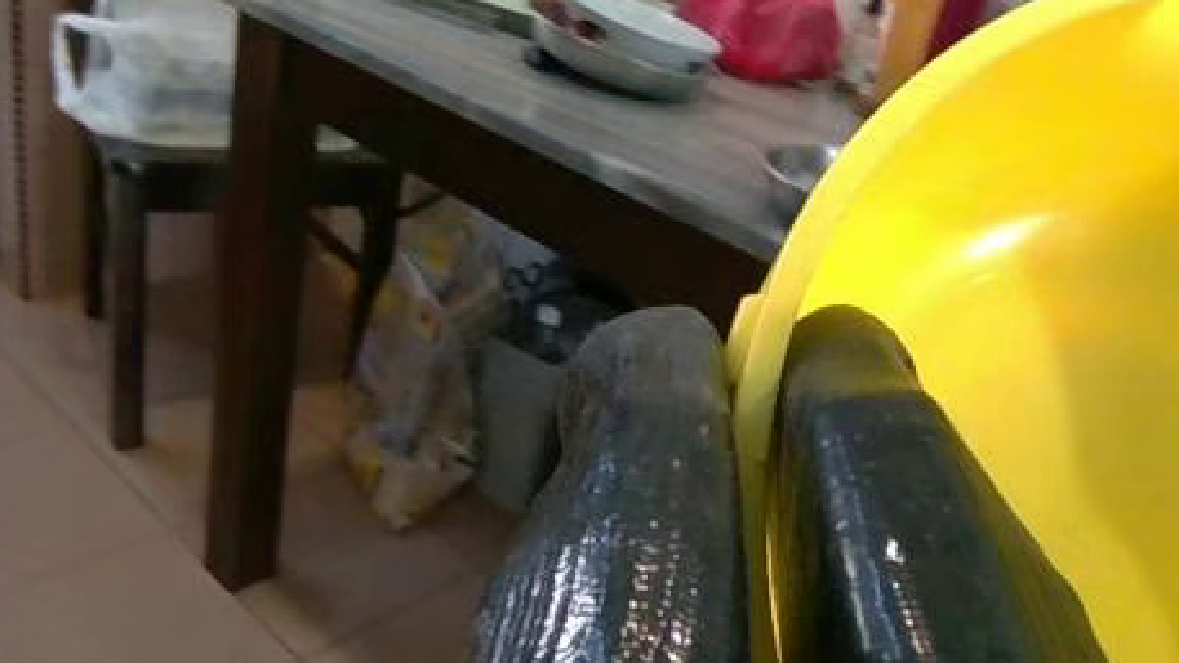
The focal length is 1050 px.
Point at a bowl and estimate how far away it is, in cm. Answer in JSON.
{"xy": [630, 24], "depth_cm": 92.6}
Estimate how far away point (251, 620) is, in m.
1.177
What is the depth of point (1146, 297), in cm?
14.0
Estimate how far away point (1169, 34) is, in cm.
12.0
